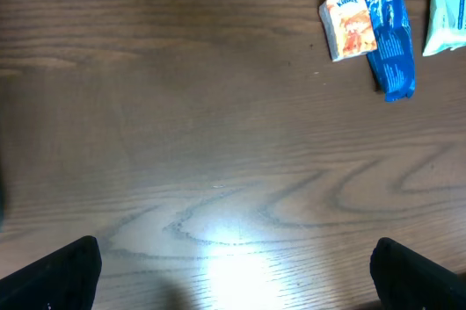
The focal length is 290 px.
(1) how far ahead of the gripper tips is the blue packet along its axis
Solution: Looks like 298 millimeters.
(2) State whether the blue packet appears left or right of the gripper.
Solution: Right, that's it.
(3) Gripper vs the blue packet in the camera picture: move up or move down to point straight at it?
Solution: Up from the camera's view.
